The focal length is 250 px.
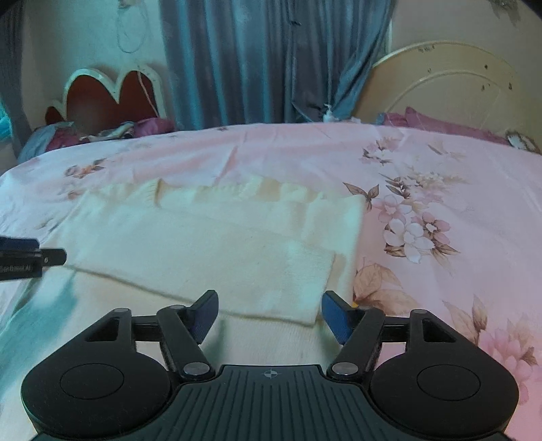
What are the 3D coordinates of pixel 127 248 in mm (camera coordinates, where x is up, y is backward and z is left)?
(-15, -249, 159)

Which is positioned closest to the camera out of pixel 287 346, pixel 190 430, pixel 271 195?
pixel 190 430

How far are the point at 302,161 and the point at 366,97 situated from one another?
125.3cm

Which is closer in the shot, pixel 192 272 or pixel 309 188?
pixel 192 272

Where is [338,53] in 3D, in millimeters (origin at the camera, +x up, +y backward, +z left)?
(1023, -1126, -381)

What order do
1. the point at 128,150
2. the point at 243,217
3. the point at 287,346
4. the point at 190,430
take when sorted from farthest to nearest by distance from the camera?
the point at 128,150
the point at 243,217
the point at 287,346
the point at 190,430

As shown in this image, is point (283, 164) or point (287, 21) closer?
point (283, 164)

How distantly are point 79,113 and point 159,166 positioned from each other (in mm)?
1968

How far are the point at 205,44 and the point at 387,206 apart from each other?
147.3cm

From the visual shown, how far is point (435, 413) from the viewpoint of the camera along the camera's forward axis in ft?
0.115

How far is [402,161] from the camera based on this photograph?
0.353 meters

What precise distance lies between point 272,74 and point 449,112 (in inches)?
45.39

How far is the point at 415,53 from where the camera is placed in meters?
1.010

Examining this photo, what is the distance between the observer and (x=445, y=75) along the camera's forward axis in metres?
1.035

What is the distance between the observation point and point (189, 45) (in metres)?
1.124

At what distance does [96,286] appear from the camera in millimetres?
212

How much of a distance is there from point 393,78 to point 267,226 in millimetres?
1469

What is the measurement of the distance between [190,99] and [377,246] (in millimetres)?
1561

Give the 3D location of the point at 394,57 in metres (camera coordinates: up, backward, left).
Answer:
(1.019, -1.069, -0.713)

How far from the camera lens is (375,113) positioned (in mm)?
1322

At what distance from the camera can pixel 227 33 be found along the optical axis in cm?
110.1

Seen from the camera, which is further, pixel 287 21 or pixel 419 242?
pixel 287 21

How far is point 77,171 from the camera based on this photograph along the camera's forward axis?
1.361ft
